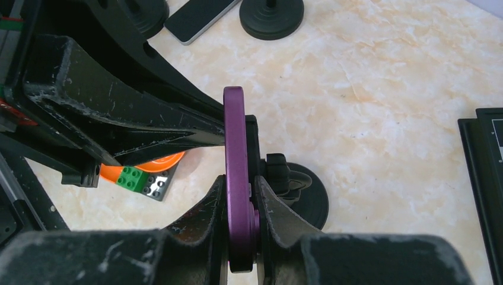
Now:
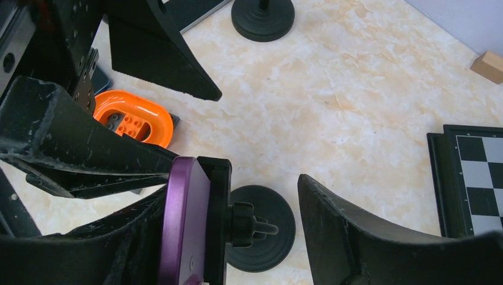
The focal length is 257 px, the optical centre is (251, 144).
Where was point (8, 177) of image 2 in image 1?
[46, 191]
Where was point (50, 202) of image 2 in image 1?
[82, 212]
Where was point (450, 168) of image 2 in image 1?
[487, 156]
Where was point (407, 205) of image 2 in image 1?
[439, 199]
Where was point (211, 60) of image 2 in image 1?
[222, 63]
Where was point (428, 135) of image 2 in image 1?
[459, 121]
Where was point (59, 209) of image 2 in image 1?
[90, 218]
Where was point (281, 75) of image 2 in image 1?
[294, 72]
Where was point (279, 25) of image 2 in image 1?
[288, 20]
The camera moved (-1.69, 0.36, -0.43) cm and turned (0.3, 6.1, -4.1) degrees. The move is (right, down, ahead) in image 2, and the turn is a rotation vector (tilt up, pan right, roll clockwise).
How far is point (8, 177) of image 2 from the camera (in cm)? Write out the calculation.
Same point in image 1: (46, 191)
Lens distortion: small
With the camera's turn undone = (46, 191) rotated by (-0.3, -6.1, 4.1) degrees = (-7, 180)
Shift in x = -7 - 8 = -15 px
Pixels from centre = -7 - 251 = -258 px
Depth = (focal length * move right - pixels from centre * move ahead) / shift = (257 * (-1.69) - (-258) * (-0.43)) / (-15) = (-434.33 - 110.94) / (-15) = -545.27 / (-15) = 36.4 cm
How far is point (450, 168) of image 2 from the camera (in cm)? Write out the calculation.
Same point in image 1: (487, 156)
Lens distortion: small
With the camera's turn undone = (487, 156) rotated by (-0.3, -6.1, 4.1) degrees = (440, 171)
Shift in x = 440 - 450 = -10 px
Pixels from centre = 440 - 251 = 189 px
Depth = (focal length * move right - pixels from centre * move ahead) / shift = (257 * (-1.69) - 189 * (-0.43)) / (-10) = (-434.33 - (-81.27)) / (-10) = -353.06 / (-10) = 35.3 cm
